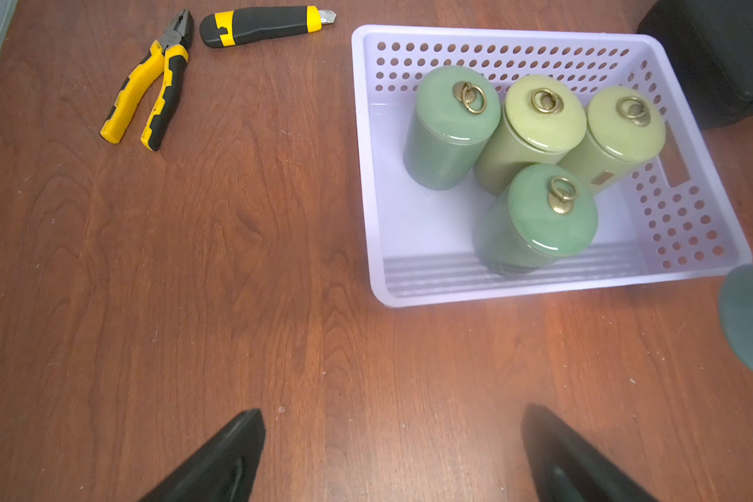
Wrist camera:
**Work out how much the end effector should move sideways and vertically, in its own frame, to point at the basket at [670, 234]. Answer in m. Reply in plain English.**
The alignment correction needed for the basket at [670, 234] in gripper coordinates is 0.299 metres to the right and 0.028 metres down.

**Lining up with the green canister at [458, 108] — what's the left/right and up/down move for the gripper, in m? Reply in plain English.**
For a straight-on approach to the green canister at [458, 108], shift the end effector 0.055 metres to the right and 0.086 metres up.

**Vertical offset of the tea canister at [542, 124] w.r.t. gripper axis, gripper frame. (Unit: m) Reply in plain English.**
From the hand camera's perspective, the tea canister at [542, 124] is offset from the gripper centerline by 0.074 metres up.

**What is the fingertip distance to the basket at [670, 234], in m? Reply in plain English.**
The basket is located 0.373 metres from the end effector's fingertips.

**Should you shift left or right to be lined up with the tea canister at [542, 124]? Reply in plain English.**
To reach the tea canister at [542, 124], the hand has to go right.

